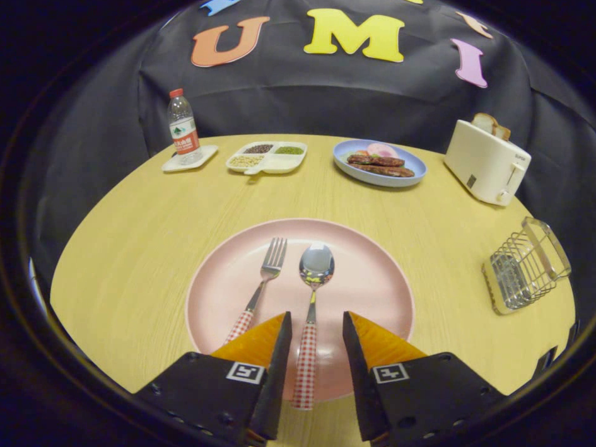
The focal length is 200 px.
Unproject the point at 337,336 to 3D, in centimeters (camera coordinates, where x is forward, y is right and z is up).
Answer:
(15.1, 3.2, -11.5)

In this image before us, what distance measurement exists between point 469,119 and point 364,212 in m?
0.74

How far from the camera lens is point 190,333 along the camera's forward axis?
0.414ft

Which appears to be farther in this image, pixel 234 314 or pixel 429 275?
pixel 429 275

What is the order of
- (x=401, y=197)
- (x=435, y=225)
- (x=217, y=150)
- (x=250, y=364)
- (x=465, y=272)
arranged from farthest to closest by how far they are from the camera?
(x=217, y=150), (x=401, y=197), (x=435, y=225), (x=465, y=272), (x=250, y=364)

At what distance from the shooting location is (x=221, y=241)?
0.813 feet

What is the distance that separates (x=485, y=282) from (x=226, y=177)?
1.579 feet

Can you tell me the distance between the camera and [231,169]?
15.48 inches

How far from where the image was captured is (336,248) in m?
0.22

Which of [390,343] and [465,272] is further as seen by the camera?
[465,272]

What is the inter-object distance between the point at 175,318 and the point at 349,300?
0.611ft

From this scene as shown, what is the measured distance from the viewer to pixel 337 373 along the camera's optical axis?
0.12 meters

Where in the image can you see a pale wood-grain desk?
(136, 248)

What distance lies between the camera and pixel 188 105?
1.101 feet

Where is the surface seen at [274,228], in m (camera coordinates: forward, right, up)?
(0.230, -0.027, -0.006)

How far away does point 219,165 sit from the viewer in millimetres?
412

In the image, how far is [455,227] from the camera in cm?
25.7

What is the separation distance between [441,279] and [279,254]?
19.9cm
